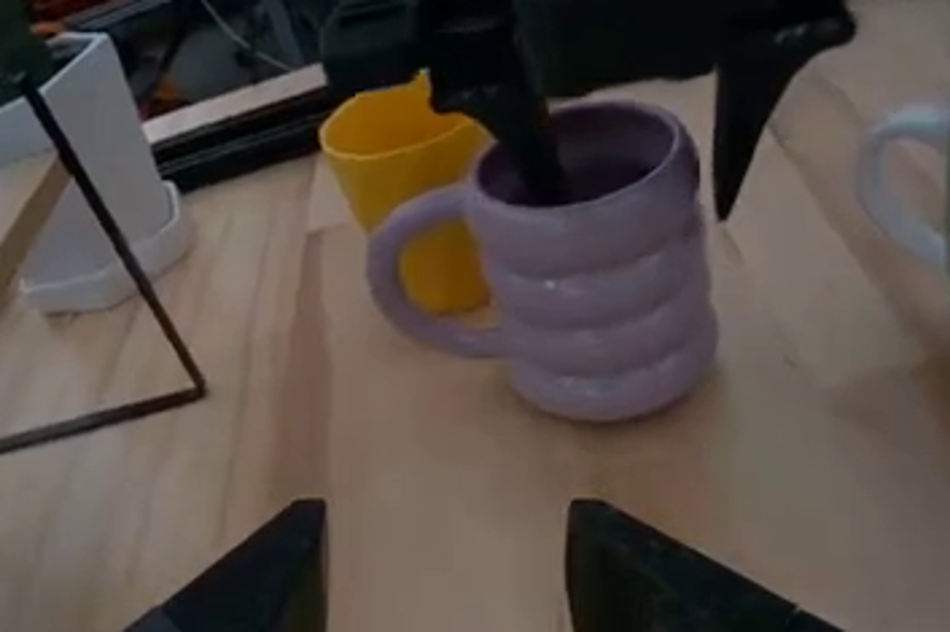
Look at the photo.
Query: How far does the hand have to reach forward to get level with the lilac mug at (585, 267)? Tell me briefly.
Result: 20.4 centimeters ahead.
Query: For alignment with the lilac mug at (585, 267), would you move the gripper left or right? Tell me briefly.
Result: Right, judging by the image.
